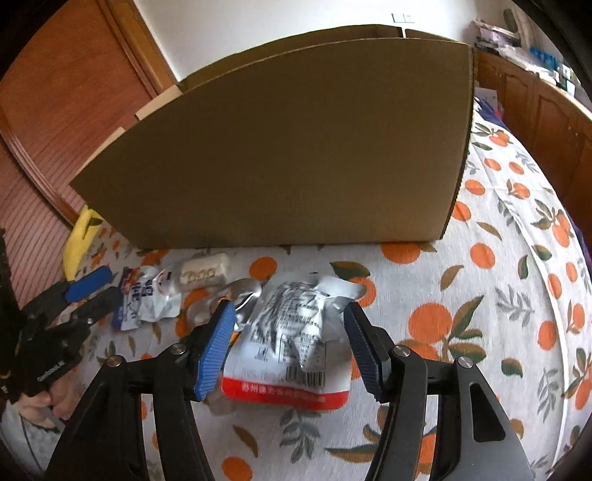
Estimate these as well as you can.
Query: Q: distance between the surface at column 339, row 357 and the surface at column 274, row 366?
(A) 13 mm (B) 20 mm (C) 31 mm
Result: C
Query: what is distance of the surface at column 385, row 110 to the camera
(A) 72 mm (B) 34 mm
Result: A
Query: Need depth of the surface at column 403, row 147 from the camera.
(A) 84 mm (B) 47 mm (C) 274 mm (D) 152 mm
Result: A
